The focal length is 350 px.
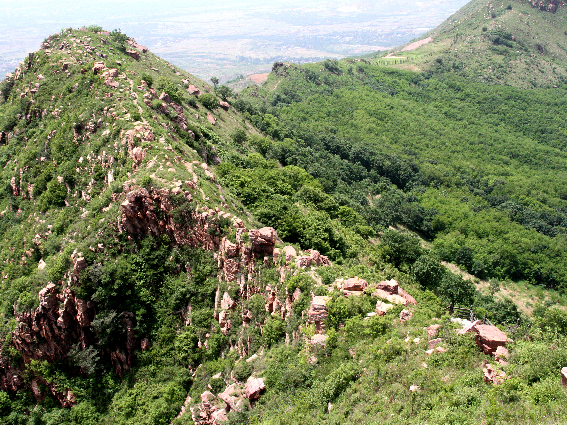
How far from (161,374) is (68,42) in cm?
6597

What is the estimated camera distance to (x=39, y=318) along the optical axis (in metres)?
29.9

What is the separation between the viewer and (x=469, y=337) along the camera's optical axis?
17206 mm

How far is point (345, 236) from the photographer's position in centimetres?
4799

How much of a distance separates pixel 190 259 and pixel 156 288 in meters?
4.05

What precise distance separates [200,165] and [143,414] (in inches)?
953

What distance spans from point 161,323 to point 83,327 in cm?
667

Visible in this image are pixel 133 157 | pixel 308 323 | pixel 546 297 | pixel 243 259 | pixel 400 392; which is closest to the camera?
pixel 400 392

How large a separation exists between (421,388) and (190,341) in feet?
62.0

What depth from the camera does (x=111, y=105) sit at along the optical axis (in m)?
43.4

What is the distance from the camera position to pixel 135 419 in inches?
1052

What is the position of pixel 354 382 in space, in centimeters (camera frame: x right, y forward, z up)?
(366, 1842, -884)

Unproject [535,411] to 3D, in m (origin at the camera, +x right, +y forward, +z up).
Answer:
(8.89, 12.81, -7.05)

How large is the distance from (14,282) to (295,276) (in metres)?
28.3

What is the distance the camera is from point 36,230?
3807 centimetres

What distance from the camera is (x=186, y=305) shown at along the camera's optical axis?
101 ft

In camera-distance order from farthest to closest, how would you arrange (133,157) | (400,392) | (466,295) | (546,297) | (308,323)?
(546,297) > (466,295) > (133,157) > (308,323) > (400,392)

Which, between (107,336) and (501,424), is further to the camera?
(107,336)

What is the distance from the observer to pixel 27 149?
154 feet

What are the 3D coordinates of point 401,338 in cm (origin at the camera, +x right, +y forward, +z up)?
(635, 1932, -684)

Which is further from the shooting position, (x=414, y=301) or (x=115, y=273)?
(x=115, y=273)

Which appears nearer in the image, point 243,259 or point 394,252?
point 243,259

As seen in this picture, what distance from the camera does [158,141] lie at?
37.9 meters
